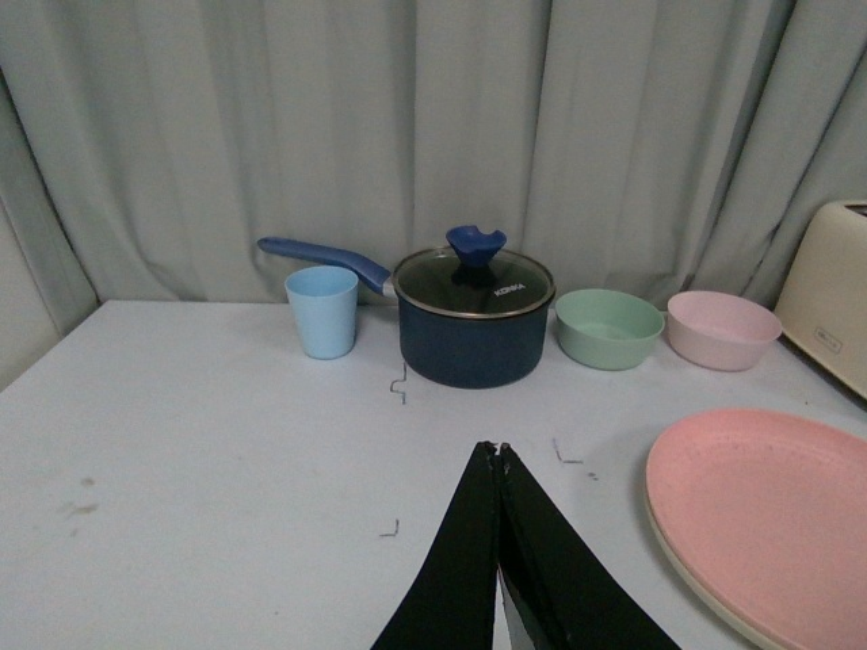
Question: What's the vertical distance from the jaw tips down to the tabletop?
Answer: 26.1cm

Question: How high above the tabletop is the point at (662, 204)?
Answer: 15.0cm

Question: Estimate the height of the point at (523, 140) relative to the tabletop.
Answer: 22.2cm

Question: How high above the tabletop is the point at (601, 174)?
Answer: 18.9cm

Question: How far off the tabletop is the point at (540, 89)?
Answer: 27.0cm

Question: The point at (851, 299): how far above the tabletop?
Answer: 9.1cm

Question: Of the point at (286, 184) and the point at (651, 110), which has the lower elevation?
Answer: the point at (286, 184)

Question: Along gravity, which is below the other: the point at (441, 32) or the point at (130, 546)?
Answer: the point at (130, 546)

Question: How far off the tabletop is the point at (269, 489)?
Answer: 0.0cm

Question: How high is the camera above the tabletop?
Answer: 33.1cm

